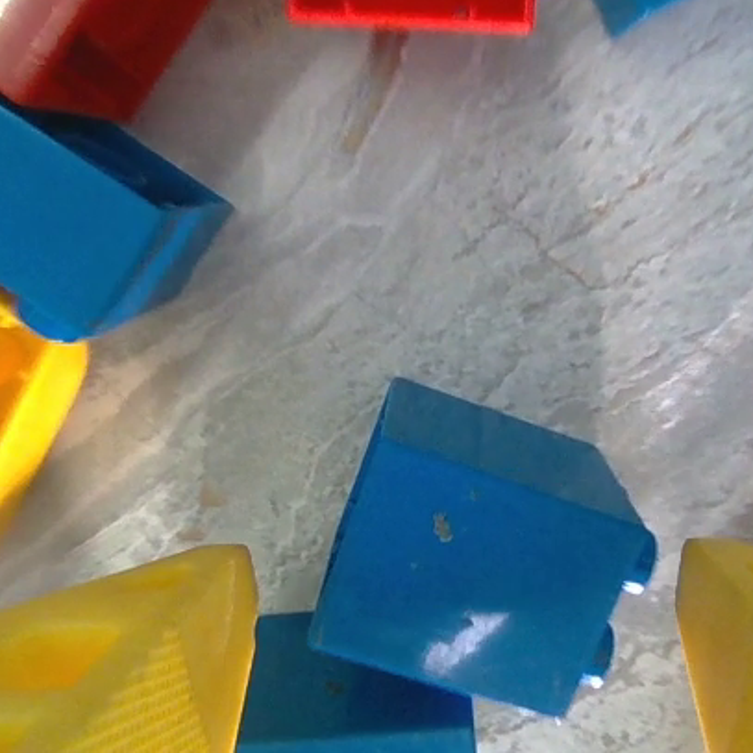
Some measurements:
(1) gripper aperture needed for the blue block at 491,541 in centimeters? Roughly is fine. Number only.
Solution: 4
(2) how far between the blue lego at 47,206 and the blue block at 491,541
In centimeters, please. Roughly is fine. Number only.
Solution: 7
